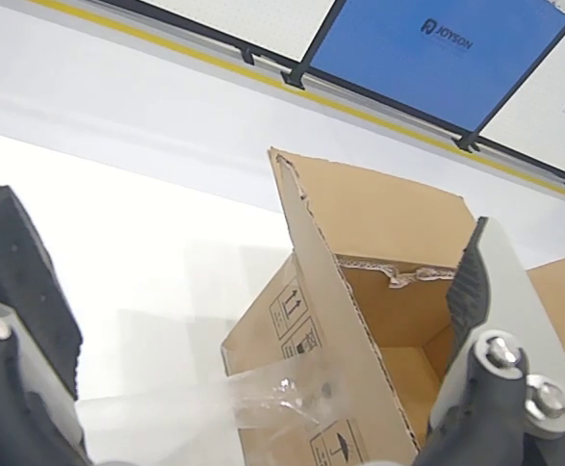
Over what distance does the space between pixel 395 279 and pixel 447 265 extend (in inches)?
3.02

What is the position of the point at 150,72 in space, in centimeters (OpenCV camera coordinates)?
(-60.0, -73.4, 202.4)

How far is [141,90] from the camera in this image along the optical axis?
6.217ft

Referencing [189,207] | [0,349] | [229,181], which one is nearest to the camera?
[0,349]

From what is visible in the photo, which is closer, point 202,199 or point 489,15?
point 202,199

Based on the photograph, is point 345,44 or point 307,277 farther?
point 345,44

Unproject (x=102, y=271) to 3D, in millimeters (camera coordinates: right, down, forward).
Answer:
(-191, 42, 479)

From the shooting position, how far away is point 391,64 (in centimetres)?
266.6

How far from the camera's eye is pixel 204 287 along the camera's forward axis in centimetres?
53.5

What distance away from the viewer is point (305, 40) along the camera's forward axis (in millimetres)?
2494

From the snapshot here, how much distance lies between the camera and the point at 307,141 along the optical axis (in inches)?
90.24

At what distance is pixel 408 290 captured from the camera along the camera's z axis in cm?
51.7

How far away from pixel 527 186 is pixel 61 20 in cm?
320.2

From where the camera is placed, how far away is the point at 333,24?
7.979 feet

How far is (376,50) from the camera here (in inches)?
102.11

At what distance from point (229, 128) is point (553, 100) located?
90.04 inches

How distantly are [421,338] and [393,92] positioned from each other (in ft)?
8.090
